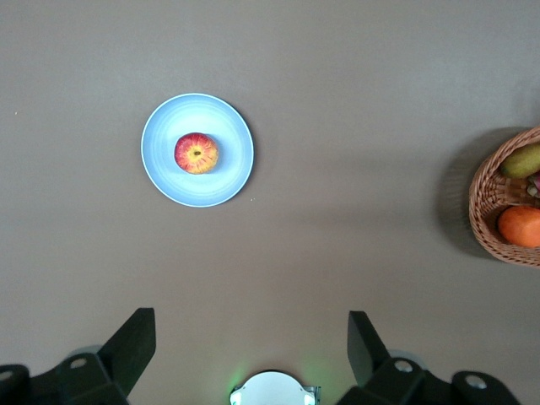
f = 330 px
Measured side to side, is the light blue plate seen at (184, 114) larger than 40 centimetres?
nope
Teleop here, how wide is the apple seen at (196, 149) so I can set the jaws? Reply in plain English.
My estimate is 7.1 centimetres.
